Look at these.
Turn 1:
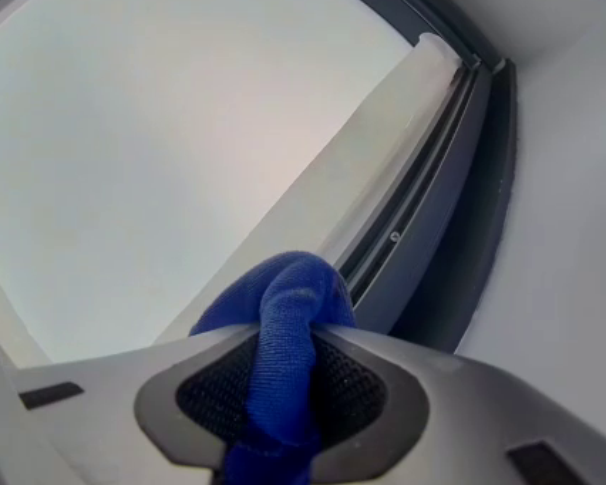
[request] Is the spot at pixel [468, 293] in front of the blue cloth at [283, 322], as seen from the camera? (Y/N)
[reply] N
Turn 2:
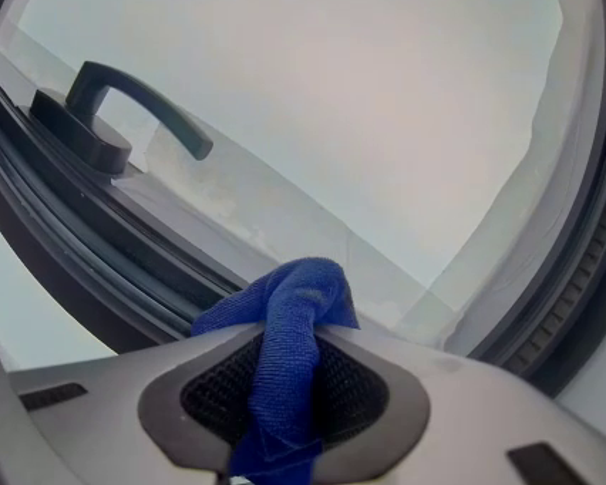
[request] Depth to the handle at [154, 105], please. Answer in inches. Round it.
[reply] Maybe 4 in.
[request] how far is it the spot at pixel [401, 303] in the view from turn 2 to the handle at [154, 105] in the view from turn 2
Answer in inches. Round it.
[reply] Best guess: 9 in.
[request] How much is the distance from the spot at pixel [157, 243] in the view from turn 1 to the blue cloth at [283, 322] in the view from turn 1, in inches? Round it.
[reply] About 5 in, straight-line.
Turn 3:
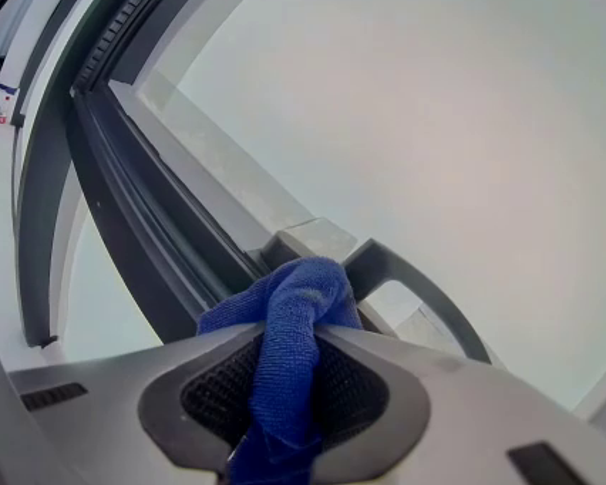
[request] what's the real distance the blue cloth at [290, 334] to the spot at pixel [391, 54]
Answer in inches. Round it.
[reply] About 9 in, straight-line.
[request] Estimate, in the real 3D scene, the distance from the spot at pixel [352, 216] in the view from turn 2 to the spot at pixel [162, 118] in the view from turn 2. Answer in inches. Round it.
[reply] Estimated: 6 in.
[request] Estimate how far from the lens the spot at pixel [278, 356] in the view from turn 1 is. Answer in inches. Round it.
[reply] The spot at pixel [278, 356] in the view from turn 1 sits about 3 in away.
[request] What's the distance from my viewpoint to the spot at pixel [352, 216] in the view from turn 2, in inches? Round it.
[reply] Estimated at 6 in.
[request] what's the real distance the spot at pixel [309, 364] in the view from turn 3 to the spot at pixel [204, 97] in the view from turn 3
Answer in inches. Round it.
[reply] Best guess: 10 in.
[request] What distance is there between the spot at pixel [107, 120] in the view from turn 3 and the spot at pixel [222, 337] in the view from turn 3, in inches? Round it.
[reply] I get 10 in.
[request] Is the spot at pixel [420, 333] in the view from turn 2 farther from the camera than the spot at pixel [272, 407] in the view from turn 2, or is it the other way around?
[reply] The spot at pixel [420, 333] in the view from turn 2 is deeper.
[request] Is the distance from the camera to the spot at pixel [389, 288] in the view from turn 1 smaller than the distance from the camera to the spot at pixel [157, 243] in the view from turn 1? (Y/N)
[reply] Y
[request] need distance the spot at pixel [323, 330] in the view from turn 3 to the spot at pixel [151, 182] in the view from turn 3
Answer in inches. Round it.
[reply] 6 in
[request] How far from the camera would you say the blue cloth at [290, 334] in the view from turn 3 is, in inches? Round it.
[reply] Somewhere near 4 in.
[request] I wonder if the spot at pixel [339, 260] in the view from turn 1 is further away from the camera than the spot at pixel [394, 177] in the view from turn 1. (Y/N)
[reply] N
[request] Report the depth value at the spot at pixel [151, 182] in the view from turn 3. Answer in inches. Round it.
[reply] Approximately 5 in.
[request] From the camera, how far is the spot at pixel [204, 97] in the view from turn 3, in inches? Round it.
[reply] I'd estimate 8 in.
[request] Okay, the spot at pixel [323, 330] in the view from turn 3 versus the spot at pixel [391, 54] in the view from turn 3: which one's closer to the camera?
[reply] The spot at pixel [323, 330] in the view from turn 3, I think.
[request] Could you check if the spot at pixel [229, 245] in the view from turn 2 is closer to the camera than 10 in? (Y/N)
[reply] Y
